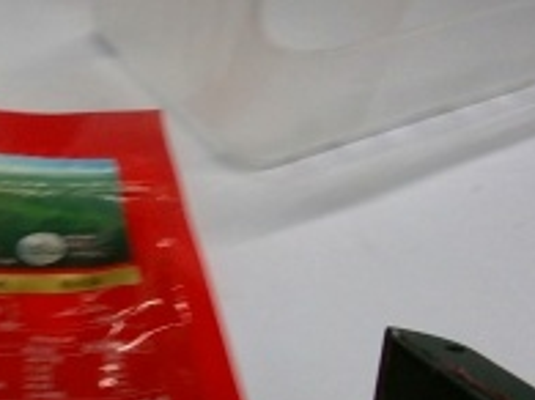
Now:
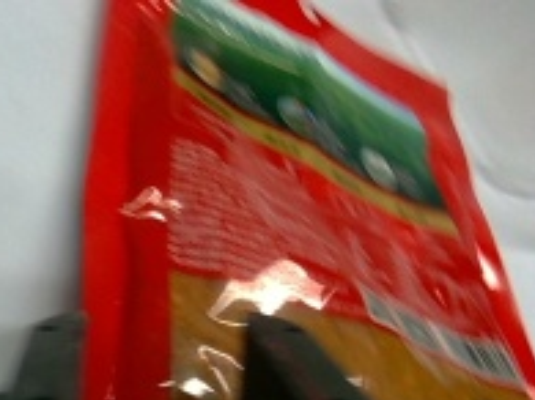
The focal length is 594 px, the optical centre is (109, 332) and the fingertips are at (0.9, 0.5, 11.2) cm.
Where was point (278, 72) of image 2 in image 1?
out of view
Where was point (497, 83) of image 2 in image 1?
[189, 71]
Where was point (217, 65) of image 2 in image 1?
out of view
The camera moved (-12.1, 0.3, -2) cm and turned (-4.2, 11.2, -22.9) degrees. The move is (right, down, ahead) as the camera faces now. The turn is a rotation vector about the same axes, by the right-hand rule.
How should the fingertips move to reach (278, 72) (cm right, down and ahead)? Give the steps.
Same point in image 1: out of view, so can't triangulate
Estimated depth ≈ 19.5 cm
Right of the camera = (x - centre x) * depth / focal length = (278 - 109) * 19.5 / 594 = 5.5 cm
Down from the camera = (y - centre y) * depth / focal length = (72 - 332) * 19.5 / 594 = -8.5 cm
Offset = (right, down, depth) - fingertips = (5.5, -8.5, 19.5) - (0.9, 0.5, 11.2) = (4.6, -9.0, 8.3) cm
Between the fingers? no
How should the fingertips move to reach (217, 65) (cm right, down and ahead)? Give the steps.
Same point in image 1: out of view, so can't triangulate
Estimated depth ≈ 18.1 cm
Right of the camera = (x - centre x) * depth / focal length = (217 - 109) * 18.1 / 594 = 3.3 cm
Down from the camera = (y - centre y) * depth / focal length = (65 - 332) * 18.1 / 594 = -8.1 cm
Offset = (right, down, depth) - fingertips = (3.3, -8.1, 18.1) - (0.9, 0.5, 11.2) = (2.4, -8.6, 6.9) cm
Between the fingers? no
